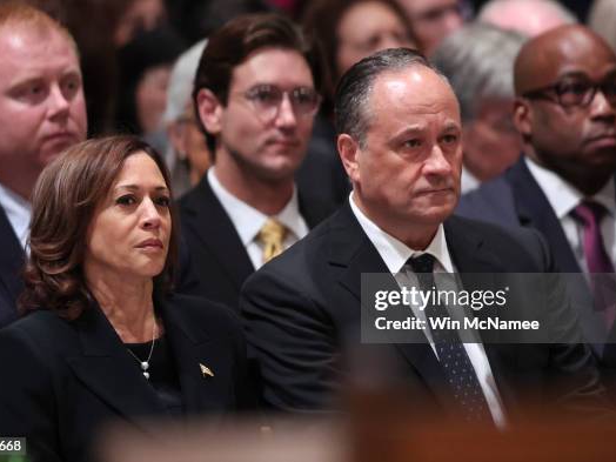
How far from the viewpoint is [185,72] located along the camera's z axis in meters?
10.9

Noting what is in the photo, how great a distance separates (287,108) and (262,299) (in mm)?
2043

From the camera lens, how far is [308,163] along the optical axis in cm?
1118

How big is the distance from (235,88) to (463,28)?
96.4 inches

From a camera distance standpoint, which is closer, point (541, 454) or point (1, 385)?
point (541, 454)

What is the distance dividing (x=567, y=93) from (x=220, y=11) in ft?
15.5

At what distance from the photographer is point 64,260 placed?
7.18 m

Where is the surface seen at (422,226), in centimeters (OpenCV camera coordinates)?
(32, -1, 764)

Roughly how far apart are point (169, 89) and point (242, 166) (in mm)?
1801

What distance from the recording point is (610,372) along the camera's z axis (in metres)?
7.87

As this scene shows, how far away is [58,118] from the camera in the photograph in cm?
883

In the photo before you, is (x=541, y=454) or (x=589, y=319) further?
(x=589, y=319)

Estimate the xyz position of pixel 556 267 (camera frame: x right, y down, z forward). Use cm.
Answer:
(75, 11, 833)

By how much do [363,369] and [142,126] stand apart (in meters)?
10.6

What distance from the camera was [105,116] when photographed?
36.9 ft

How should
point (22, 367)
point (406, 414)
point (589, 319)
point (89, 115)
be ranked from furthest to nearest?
point (89, 115), point (589, 319), point (22, 367), point (406, 414)

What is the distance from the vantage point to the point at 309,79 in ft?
31.8

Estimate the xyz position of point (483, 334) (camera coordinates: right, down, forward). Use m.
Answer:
(0.48, 0.28, 7.56)

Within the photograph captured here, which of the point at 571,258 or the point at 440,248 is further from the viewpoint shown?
the point at 571,258

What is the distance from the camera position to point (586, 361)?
25.4 feet

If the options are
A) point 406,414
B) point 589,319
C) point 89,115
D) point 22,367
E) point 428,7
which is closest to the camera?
point 406,414

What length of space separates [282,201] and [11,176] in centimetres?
120

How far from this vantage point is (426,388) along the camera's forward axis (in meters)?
7.20
